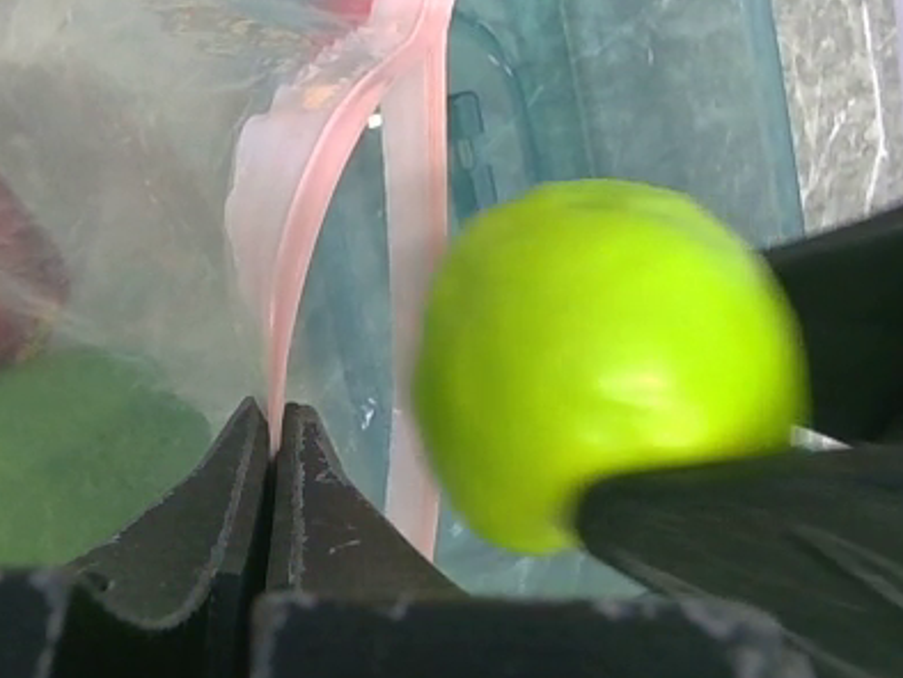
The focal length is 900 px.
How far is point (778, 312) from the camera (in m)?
0.168
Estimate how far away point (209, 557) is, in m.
0.083
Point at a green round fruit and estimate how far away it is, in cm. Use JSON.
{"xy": [606, 337], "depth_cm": 15.4}
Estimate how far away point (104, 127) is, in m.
0.253
